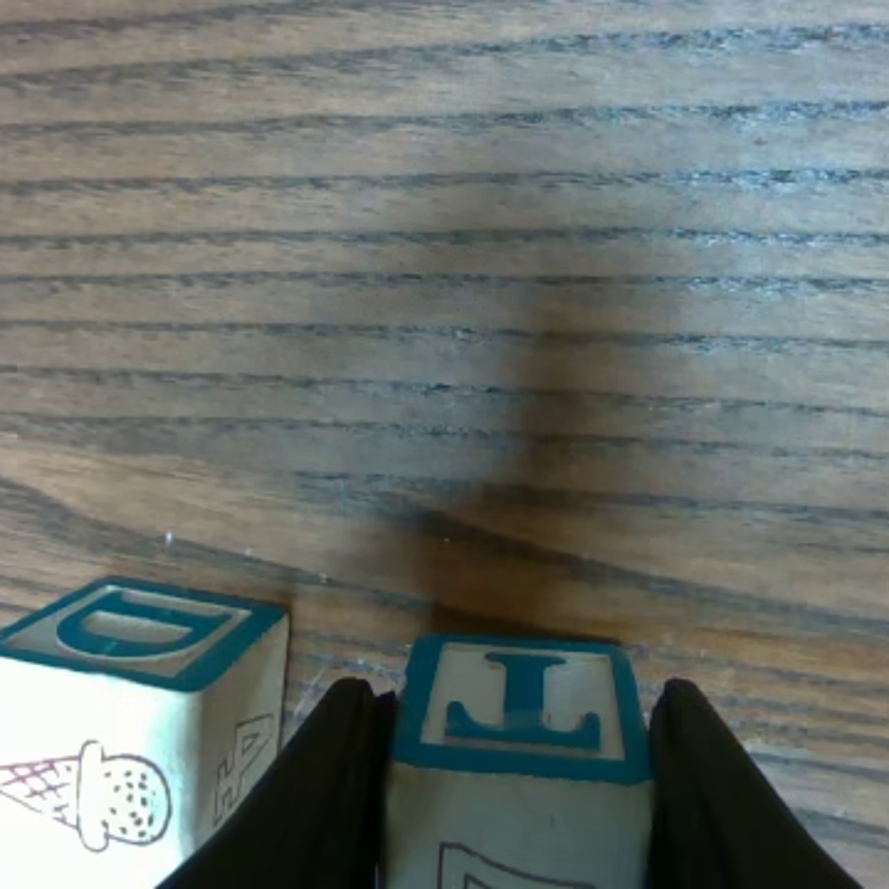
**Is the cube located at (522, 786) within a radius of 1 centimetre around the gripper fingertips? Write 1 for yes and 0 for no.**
0

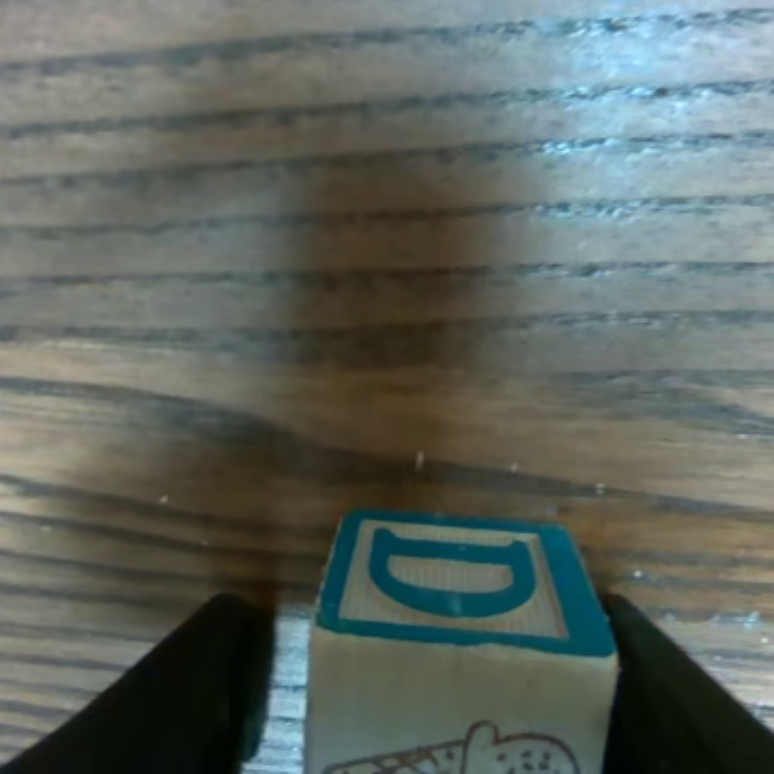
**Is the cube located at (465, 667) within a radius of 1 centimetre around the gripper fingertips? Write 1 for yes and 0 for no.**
0

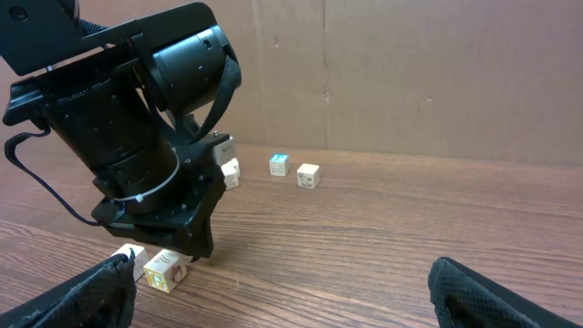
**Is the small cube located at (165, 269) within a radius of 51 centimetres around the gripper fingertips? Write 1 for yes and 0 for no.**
1

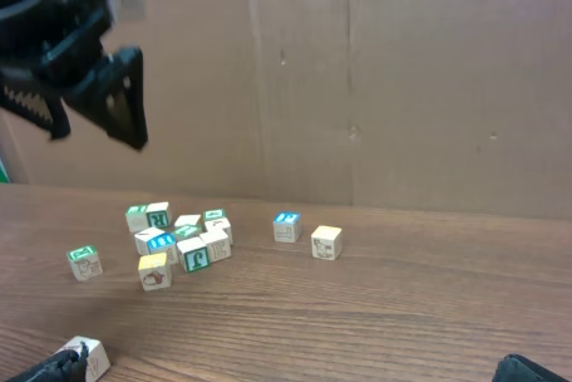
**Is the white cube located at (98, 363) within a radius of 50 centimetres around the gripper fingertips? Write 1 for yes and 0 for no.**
1

